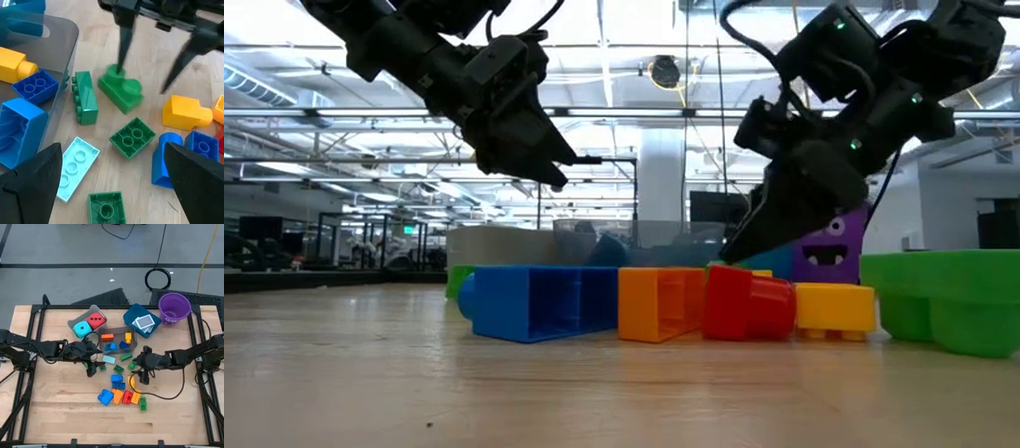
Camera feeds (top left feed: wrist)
(1) My camera shows the pale cyan brick @ x=76, y=163; should I move up or down in this frame to point straight at it?
[A] up [B] down
Solution: [B]
(2) Would the hand remain short of the long green brick @ x=84, y=96 following a 20 cm forward move along its axis?
[A] Yes [B] No
Solution: [B]
(3) Along the direction of approach, how far does the pale cyan brick @ x=76, y=163 lie ahead of the tips?
[A] 5.5 cm [B] 8.9 cm
Solution: [B]
(4) I need to line up with the pale cyan brick @ x=76, y=163. How far sideways?
[A] right: 2.9 cm [B] left: 2.9 cm
Solution: [B]
(5) Relative to the gripper, how far over to the left or right is the long green brick @ x=84, y=96?
[A] left: 2.1 cm [B] right: 2.1 cm
Solution: [A]
